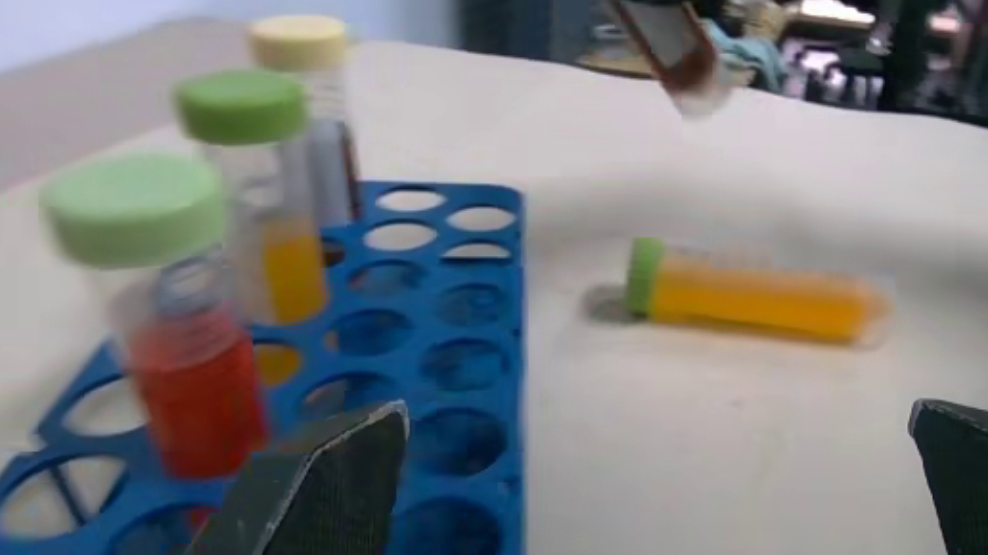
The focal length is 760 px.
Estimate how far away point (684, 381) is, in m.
0.29
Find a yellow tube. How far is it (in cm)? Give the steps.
Position in the image: (676, 284)
Edge pixels: (629, 274), (873, 322)
Size in the image = √((873 - 629)² + (322 - 274)²) = 249 px
Physical size ≈ 10.8 cm
Distance = focal length × physical size / size in the image = 760 × 10.8 / 249 = 33.0 cm
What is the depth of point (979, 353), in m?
0.32
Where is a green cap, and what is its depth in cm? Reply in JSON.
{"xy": [150, 207], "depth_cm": 15.7}
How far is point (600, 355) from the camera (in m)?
0.31
